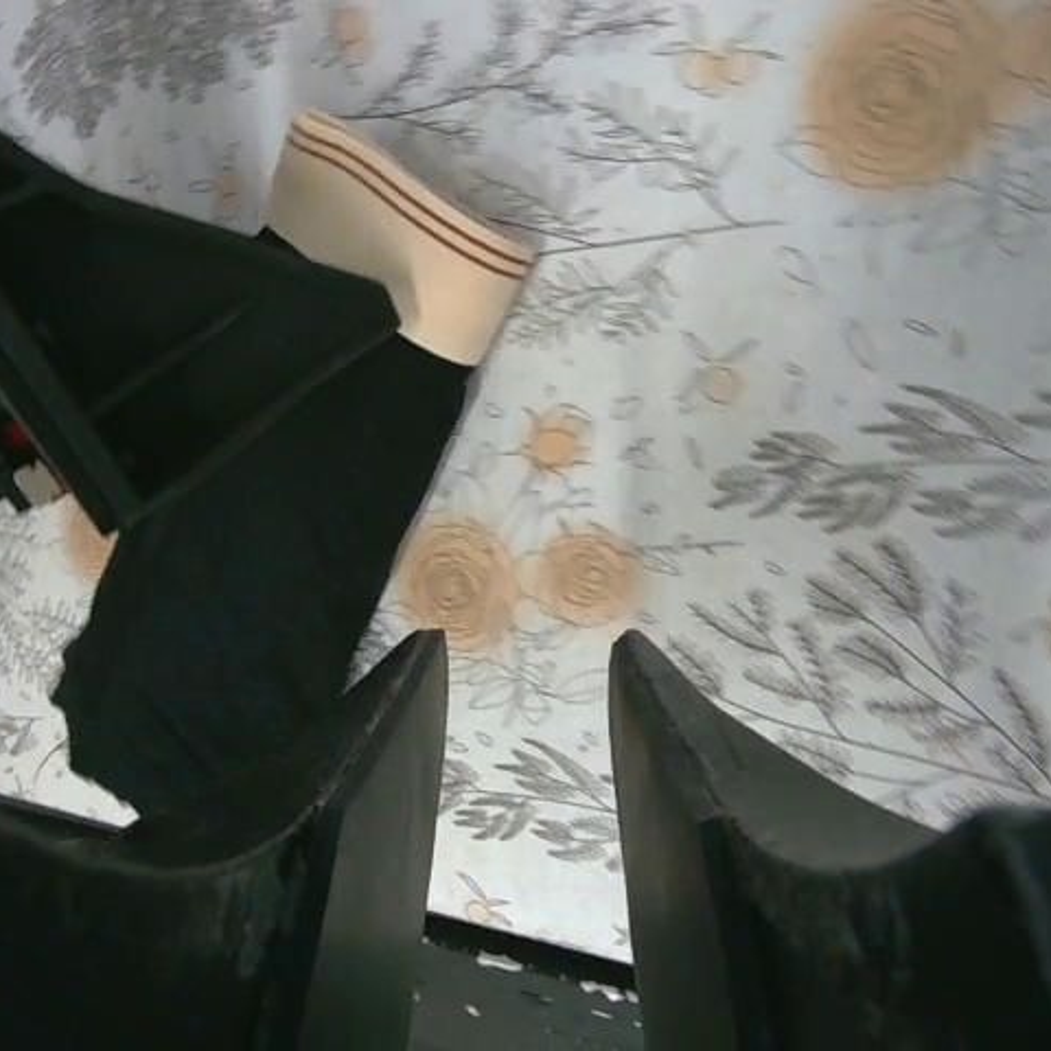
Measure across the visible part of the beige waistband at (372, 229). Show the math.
True size ≈ 6.9 cm
Edges: (278, 167), (503, 316)
Apparent size = √((503 − 278)² + (316 − 167)²) = 270 px
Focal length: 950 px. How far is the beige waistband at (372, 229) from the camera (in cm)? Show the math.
Depth = focal length × true size ÷ apparent size = 950 × 6.9 ÷ 270 = 24.3 cm
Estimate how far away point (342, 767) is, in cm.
9.2
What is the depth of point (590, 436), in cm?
25.7
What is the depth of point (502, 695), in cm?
28.0
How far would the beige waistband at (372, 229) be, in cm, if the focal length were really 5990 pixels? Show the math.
Depth = focal length × true size ÷ apparent size = 5990 × 6.9 ÷ 270 = 153.1 cm
